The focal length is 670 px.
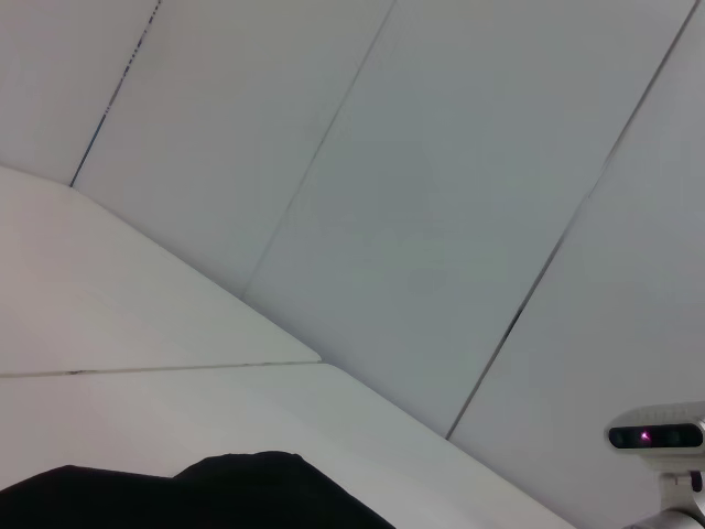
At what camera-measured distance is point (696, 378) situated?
74.6cm

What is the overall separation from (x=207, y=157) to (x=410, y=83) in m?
0.323

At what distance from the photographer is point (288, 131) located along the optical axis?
95.8 centimetres

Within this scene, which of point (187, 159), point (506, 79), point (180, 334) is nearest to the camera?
point (180, 334)

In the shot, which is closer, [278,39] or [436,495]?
[436,495]

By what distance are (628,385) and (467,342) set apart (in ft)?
0.616

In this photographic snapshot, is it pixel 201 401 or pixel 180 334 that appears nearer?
pixel 201 401

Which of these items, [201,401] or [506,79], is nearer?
[201,401]

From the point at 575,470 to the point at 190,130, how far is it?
2.326ft

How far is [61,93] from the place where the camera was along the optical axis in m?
1.005

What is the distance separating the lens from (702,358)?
74.6 cm

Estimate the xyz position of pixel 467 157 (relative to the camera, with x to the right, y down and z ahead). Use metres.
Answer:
(0.156, -0.142, 0.858)

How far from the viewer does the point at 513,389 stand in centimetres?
81.7

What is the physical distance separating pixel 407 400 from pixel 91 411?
0.475 meters

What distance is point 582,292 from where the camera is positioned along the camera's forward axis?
79.5 cm

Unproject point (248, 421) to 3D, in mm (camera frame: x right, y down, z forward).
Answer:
(-85, 135, 594)

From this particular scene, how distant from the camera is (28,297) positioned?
605mm

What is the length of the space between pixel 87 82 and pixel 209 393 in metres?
0.633

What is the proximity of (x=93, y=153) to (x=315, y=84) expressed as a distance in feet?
1.299

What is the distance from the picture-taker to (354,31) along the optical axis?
3.039 feet

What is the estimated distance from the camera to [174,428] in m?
0.514

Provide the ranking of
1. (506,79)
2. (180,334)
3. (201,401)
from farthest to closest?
(506,79) > (180,334) > (201,401)

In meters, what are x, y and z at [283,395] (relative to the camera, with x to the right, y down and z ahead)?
(-0.064, 0.133, 0.702)
